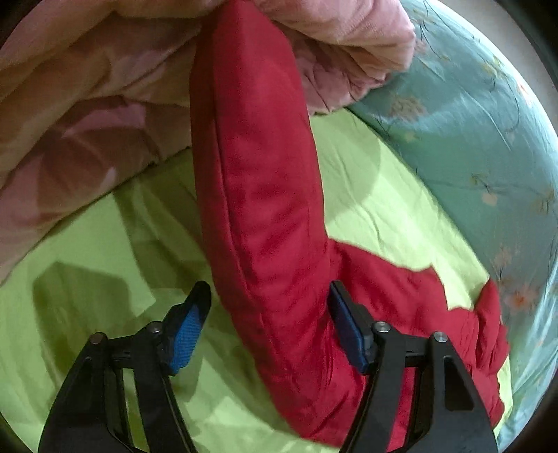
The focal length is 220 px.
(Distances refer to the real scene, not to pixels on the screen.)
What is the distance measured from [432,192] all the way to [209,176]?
356 mm

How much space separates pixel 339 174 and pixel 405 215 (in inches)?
4.17

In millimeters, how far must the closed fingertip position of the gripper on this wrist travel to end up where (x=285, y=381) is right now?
60

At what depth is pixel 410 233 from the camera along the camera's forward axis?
0.753 feet

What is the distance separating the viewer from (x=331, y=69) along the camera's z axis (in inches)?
8.71

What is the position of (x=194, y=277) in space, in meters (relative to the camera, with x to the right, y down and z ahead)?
(-0.048, 0.032, 0.132)

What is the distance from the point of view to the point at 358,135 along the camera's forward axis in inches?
10.86

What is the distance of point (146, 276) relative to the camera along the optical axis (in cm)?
12.0

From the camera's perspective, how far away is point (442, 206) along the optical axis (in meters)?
0.271

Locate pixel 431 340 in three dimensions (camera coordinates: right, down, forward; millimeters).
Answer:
(64, 45, 58)

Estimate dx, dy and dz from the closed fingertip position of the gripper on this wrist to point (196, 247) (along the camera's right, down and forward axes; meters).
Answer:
(-0.049, -0.022, 0.011)

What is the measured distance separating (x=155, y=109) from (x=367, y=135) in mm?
286

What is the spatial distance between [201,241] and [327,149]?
0.626 feet

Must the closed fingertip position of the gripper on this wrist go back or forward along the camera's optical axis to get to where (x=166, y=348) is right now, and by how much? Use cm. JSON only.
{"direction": "back", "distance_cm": 6.9}

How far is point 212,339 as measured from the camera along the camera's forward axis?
0.385 ft

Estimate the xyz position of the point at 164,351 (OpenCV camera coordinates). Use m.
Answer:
(-0.037, 0.043, 0.060)

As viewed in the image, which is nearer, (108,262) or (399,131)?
(108,262)

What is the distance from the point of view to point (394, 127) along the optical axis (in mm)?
263

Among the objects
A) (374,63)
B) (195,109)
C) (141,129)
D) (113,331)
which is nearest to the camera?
(195,109)

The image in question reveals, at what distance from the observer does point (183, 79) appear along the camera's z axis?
104mm

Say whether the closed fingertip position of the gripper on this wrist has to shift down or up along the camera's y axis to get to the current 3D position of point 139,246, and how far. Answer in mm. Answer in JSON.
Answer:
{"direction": "up", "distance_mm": 23}

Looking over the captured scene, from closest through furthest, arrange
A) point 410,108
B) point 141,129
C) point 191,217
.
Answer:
1. point 141,129
2. point 191,217
3. point 410,108

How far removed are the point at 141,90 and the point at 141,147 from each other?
0.046 metres

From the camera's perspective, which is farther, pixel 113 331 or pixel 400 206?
pixel 400 206

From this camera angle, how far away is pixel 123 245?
121mm

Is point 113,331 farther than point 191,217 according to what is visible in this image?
No
